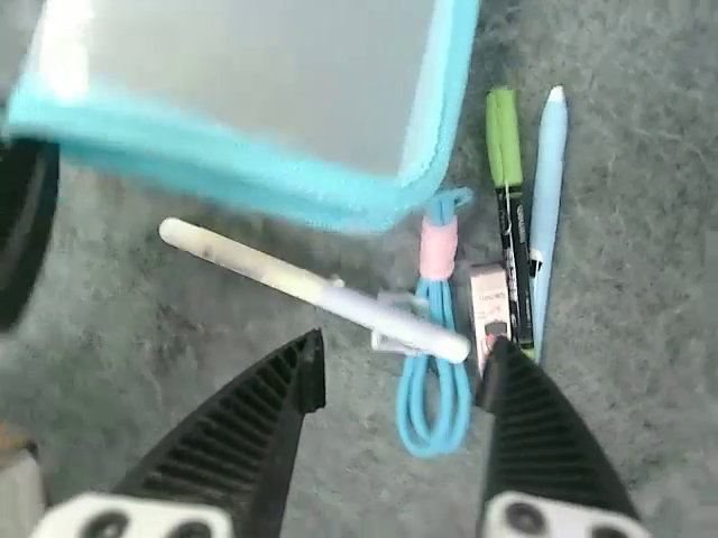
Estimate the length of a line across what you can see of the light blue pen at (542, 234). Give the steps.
Actual size ≈ 10.5 cm
Endpoints: (534, 328), (557, 86)
Size in the image = sqrt((557 - 534)^2 + (328 - 86)^2) = 243 px
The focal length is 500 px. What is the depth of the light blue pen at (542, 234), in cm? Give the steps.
Depth = focal length * actual size / size in the image = 500 * 10.5 / 243 = 21.6 cm
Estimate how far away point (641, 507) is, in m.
0.264
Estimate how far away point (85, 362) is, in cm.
24.5
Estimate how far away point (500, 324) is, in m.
0.225
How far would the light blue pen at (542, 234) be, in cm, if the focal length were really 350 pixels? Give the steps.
Depth = focal length * actual size / size in the image = 350 * 10.5 / 243 = 15.1 cm
